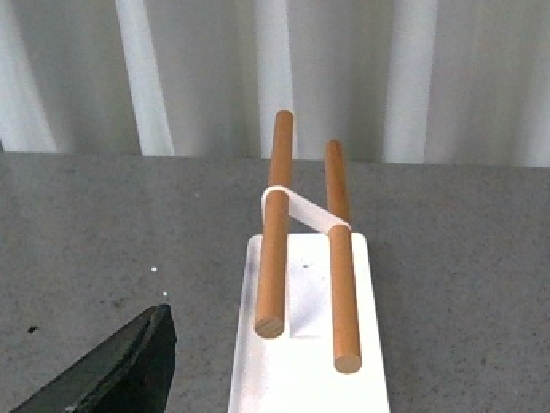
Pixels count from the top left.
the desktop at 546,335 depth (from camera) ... 48 cm
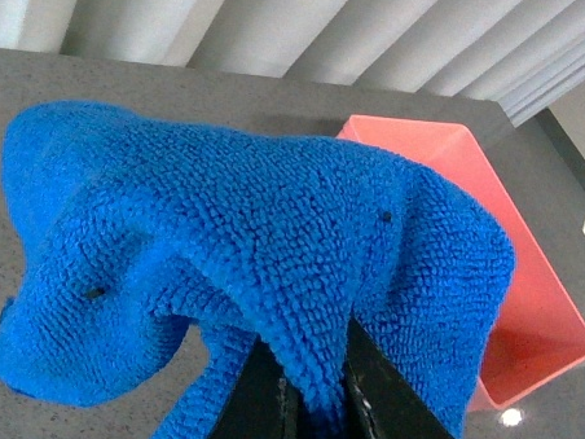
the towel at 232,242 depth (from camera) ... 8 cm
